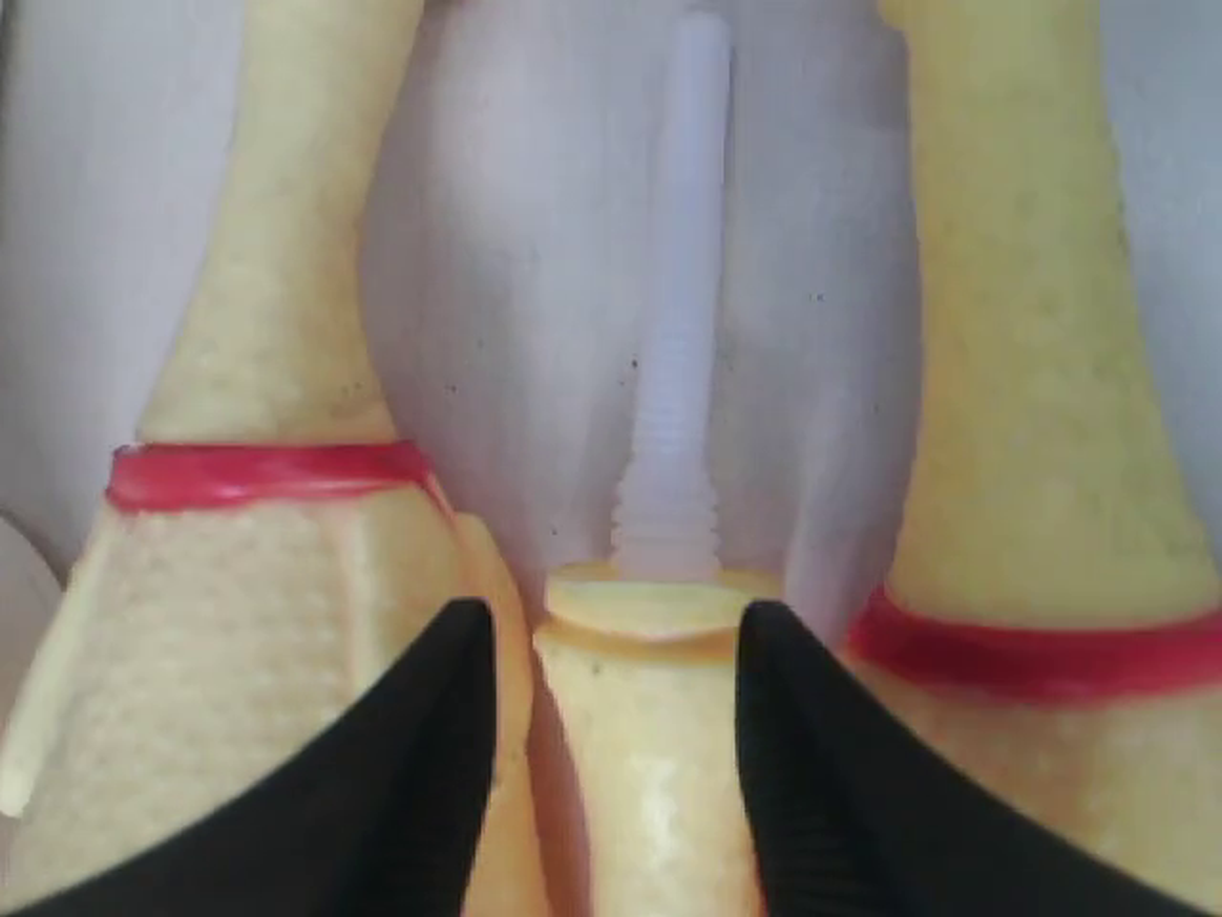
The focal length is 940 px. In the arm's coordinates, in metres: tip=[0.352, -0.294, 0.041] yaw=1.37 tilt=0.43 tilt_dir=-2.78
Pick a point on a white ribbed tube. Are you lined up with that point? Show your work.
White ribbed tube: pixel (663, 535)
Where the gripper would land: (649, 634)
Offset right in the image ≈ -0.003 m
Offset up in the image ≈ 0.011 m
Image right, in the arm's axes = (cos(yaw), sin(yaw)) = (cos(1.37), sin(1.37)) = (0.199, 0.980)
Image up, in the arm's axes = (-sin(yaw), cos(yaw)) = (-0.980, 0.199)
Move = offset right × image right + offset up × image up = -0.003 × (0.199, 0.980) + 0.011 × (-0.980, 0.199) = (-0.011, -0.001) m
New position = tip + move = (0.352, -0.294) + (-0.011, -0.001) = (0.341, -0.295) m
Distance to move = √((-0.011)² + (-0.001)²) = 0.011 m
Lined up (within 0.02 m)? 0.011 < 0.02, so yes
